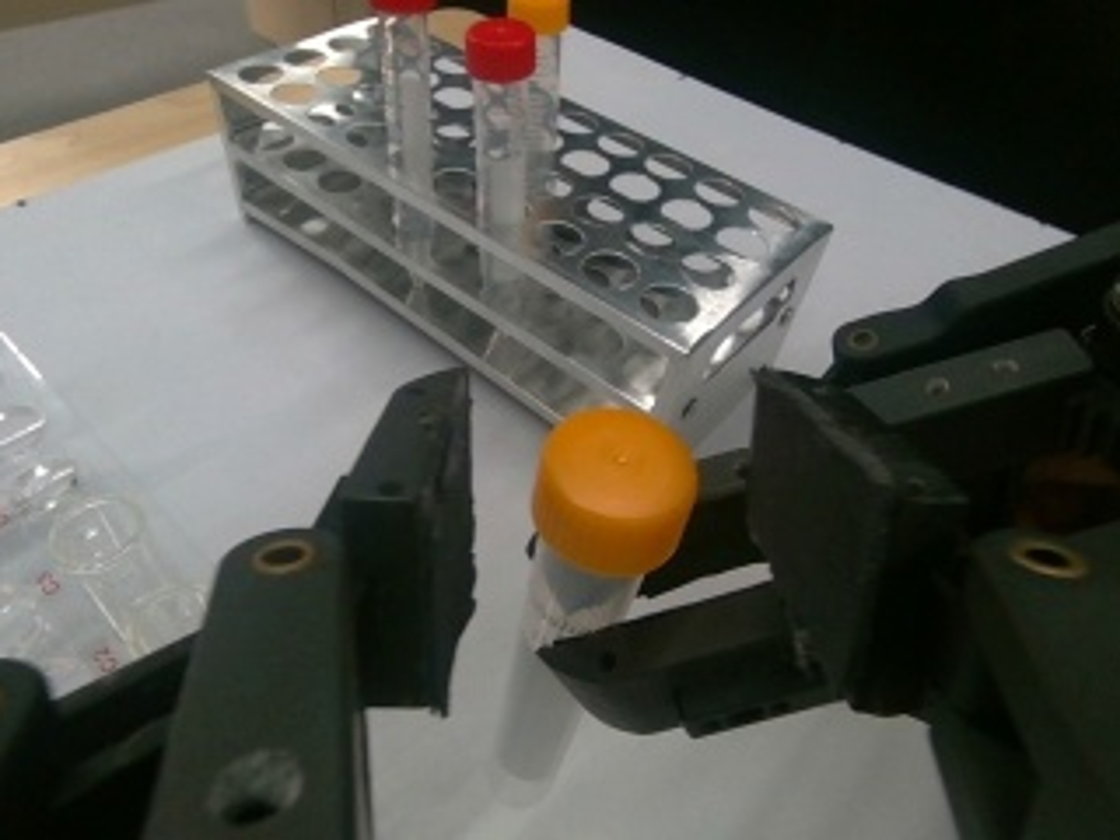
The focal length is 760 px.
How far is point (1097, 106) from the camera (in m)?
0.76
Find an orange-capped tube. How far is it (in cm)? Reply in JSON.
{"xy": [614, 481], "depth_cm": 9.7}
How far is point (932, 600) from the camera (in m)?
0.07
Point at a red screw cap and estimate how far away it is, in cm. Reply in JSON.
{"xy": [502, 40], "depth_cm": 21.3}
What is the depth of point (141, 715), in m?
0.07
